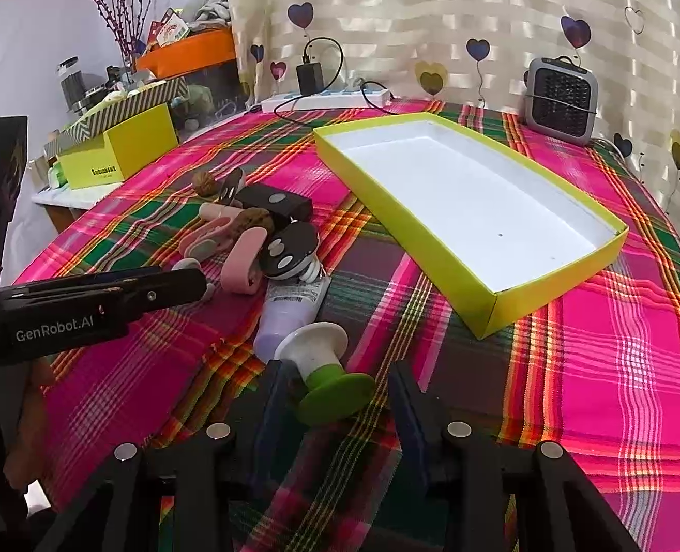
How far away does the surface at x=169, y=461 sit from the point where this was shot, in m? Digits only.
0.064

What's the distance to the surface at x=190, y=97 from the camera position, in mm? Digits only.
564

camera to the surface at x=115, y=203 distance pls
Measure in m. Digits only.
0.357

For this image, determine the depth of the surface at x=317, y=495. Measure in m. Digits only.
0.102

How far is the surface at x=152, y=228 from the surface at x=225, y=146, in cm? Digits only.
22.2

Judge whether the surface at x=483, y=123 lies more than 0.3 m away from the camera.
yep

